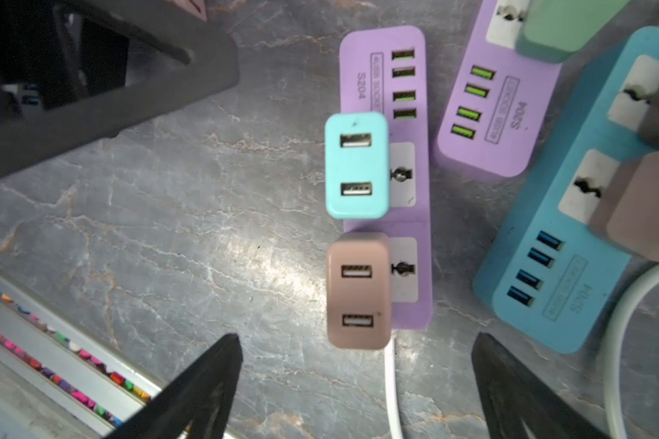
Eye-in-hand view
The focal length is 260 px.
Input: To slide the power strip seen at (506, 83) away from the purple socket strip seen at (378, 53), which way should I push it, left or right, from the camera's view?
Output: Right
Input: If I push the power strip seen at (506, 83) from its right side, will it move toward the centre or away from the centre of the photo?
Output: Toward the centre
